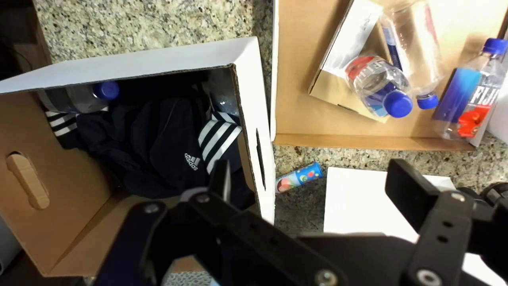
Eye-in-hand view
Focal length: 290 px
Question: Is the blue label at x=464, y=80 more than 8 centimeters in width?
Answer: nope

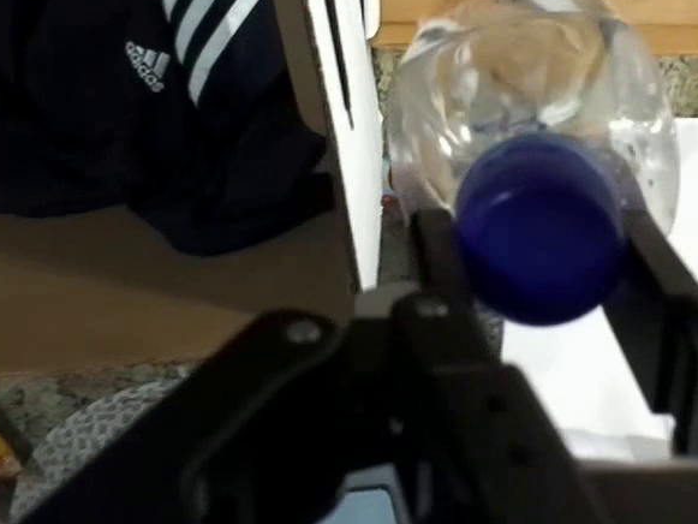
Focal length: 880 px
Question: Is the blue cap at x=536, y=208 more than 7 centimeters in width?
Answer: nope

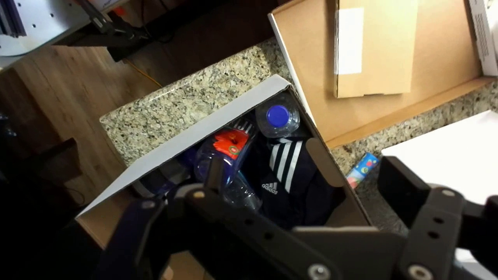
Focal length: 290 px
Question: Is the bottle at x=277, y=113 more than 4 centimeters in width?
Answer: yep

